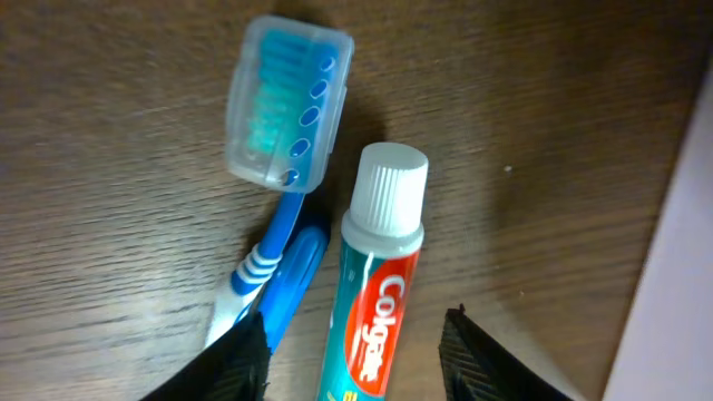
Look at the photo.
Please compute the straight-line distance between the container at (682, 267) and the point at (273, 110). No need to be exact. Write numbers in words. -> Fourteen centimetres
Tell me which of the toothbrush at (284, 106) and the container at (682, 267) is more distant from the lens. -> The container
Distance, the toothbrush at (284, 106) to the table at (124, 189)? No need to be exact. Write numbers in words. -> Six centimetres
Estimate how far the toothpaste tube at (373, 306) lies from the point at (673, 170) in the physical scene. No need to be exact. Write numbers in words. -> Ten centimetres
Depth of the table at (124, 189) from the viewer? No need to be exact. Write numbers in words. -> Ten centimetres
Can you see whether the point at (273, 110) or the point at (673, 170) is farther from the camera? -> The point at (673, 170)
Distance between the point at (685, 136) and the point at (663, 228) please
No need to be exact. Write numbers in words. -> Three centimetres
